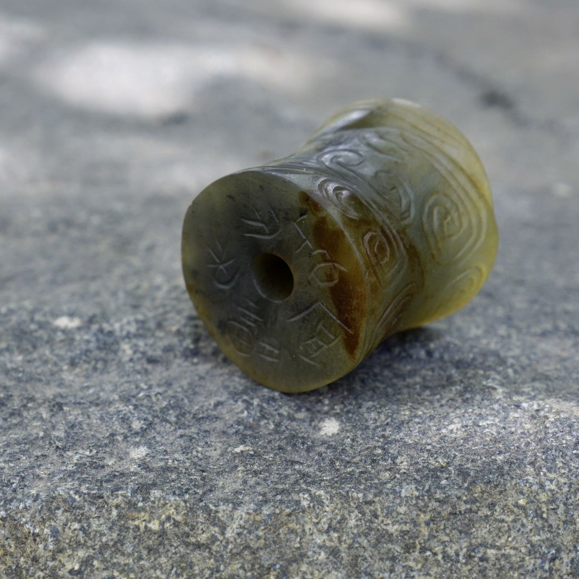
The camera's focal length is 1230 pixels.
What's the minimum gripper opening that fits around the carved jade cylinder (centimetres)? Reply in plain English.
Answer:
The estimated width of the carved jade cylinder is 2.2 cm.
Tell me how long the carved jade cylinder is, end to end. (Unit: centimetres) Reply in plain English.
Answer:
Lengthwise, the carved jade cylinder comes in at around 3.4 cm.
